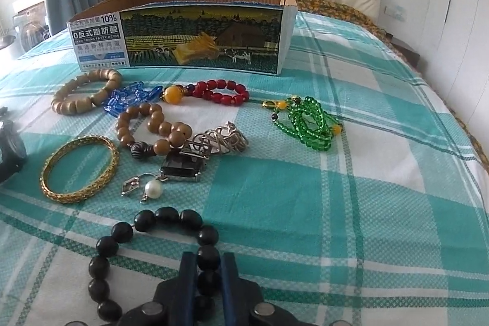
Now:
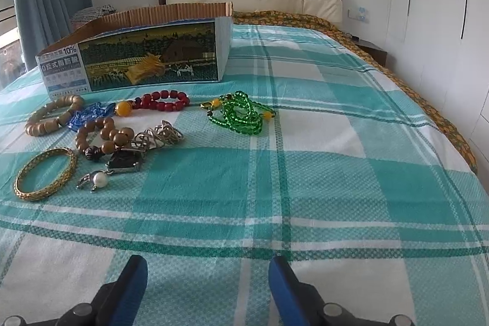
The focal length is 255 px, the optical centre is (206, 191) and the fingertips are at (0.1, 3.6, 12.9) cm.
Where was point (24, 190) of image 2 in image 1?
[53, 188]
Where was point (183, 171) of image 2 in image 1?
[252, 189]
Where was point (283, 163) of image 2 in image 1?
[355, 192]
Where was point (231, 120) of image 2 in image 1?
[302, 131]
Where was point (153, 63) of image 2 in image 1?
[206, 44]
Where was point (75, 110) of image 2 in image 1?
[112, 88]
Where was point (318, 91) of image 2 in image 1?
[377, 103]
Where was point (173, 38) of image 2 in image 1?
[233, 20]
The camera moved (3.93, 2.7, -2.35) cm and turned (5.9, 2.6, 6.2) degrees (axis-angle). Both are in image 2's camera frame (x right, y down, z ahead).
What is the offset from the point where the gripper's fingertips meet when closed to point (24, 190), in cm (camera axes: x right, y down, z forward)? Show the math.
Match in image 1: (53, 188)
Lens distortion: large, but it has little effect on this depth
With the camera's turn undone = (53, 188) rotated by (-5.9, -2.6, -6.2) degrees = (38, 232)
Shift in y = 232 − 190 = 42 px
Pixels from centre = 232 − 191 = 41 px
Depth = (focal length × move down − pixels from centre × move ahead) / shift = (255 × 2.7 − 41 × (-2.35)) / 42 = (688.5 − (-96.35)) / 42 = 784.85 / 42 = 18.7 cm
Right of the camera ≈ -16.5 cm
Down from the camera ≈ -0.1 cm
Offset = (right, down, depth) − fingertips = (-16.5, -0.1, 18.7) − (0.1, 3.6, 12.9) = (-16.6, -3.7, 5.8) cm
Is that point where the fingertips would close? no
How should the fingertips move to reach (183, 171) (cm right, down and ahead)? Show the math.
Match in image 1: (252, 189)
Lens distortion: small
With the camera's turn undone = (252, 189) rotated by (-5.9, -2.6, -6.2) degrees = (241, 211)
Shift in x = 241 − 183 = 58 px
Pixels from centre = 241 − 206 = 35 px
Depth = (focal length × move right − pixels from centre × move ahead) / shift = (255 × 3.93 − 35 × (-2.35)) / 58 = (1002.15 − (-82.25)) / 58 = 1084.4 / 58 = 18.7 cm
Right of the camera = (x − centre x) × depth / focal length = (183 − 206) × 18.7 / 255 = -1.7 cm
Down from the camera = (y − centre y) × depth / focal length = (171 − 191) × 18.7 / 255 = -1.5 cm
Offset = (right, down, depth) − fingertips = (-1.7, -1.5, 18.7) − (0.1, 3.6, 12.9) = (-1.8, -5.1, 5.8) cm
Is that point where the fingertips would close? no
